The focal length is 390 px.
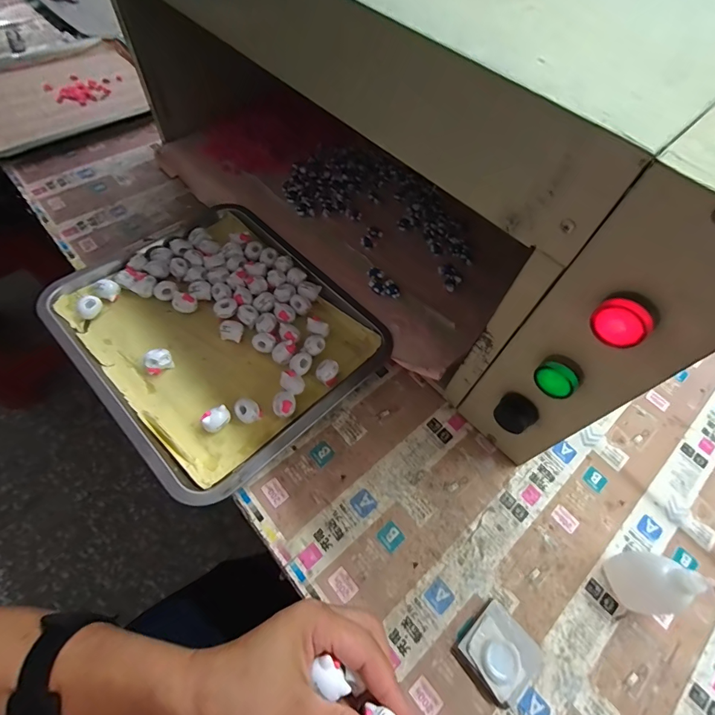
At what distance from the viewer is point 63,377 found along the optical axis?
3.583ft

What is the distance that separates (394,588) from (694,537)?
290mm

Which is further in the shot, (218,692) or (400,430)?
(400,430)

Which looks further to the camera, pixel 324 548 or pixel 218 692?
pixel 324 548

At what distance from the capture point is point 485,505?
0.363m

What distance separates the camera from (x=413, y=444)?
1.266 ft

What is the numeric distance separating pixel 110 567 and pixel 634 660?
3.380 ft

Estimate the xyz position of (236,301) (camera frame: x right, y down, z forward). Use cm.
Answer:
(-13.6, -6.3, 43.8)

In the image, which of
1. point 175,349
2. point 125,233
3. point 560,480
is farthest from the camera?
point 125,233

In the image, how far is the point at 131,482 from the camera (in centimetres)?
100.6

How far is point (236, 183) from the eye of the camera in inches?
22.42

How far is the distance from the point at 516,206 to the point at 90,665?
0.383 m

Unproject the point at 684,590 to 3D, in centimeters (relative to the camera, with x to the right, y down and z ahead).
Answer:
(23.6, 16.8, 28.2)

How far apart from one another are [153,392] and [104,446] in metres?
0.823

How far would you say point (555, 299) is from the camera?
24.6 cm

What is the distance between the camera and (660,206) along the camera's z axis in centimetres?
17.7

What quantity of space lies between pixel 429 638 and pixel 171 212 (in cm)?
57.0

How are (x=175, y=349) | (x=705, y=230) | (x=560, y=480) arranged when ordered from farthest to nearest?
(x=175, y=349) > (x=560, y=480) > (x=705, y=230)

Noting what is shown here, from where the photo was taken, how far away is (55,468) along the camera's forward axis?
3.325 feet

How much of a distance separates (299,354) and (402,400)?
11.8 centimetres

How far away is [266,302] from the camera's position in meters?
0.442

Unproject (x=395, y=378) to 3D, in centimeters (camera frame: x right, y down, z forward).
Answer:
(4.1, 2.3, 42.2)
